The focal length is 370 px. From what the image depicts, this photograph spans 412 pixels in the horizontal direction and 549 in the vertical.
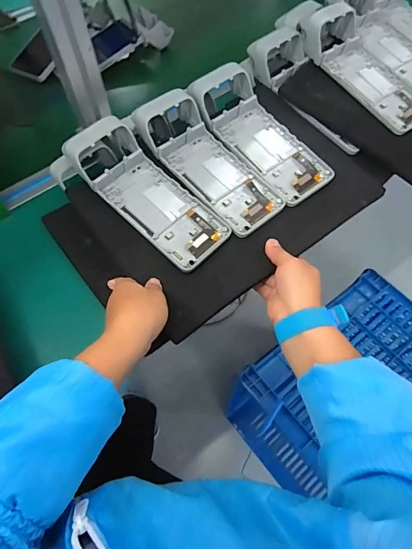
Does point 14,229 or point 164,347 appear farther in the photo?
point 164,347

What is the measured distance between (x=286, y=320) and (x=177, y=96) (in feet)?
1.058

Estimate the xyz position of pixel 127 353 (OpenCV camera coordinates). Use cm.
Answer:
(-6.5, 6.5, 30.0)

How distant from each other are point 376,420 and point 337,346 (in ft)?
0.234

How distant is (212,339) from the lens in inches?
48.69

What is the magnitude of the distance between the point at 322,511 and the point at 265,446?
0.887 meters

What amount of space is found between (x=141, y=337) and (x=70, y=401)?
7.7cm

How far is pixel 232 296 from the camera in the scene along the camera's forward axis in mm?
415

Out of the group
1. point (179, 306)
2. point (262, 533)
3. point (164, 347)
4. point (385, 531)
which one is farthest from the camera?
point (164, 347)

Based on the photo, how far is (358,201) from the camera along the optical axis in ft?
1.553

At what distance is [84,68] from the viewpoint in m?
0.450

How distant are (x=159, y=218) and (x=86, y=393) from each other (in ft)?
0.765

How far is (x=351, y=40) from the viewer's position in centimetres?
56.2

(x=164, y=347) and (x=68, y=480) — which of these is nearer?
(x=68, y=480)

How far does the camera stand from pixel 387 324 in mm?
755

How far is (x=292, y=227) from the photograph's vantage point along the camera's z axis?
1.489 feet

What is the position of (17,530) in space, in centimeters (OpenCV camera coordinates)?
(-11.5, 15.7, 22.2)

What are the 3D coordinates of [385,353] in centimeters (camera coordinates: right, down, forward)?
(35.4, 15.5, 71.4)

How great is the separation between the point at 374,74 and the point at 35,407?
0.629m

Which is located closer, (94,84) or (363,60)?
(94,84)

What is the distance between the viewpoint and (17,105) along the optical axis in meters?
0.630

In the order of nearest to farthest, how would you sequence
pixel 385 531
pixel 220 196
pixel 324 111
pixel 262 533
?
pixel 385 531 < pixel 262 533 < pixel 220 196 < pixel 324 111

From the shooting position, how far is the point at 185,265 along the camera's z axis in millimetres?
418
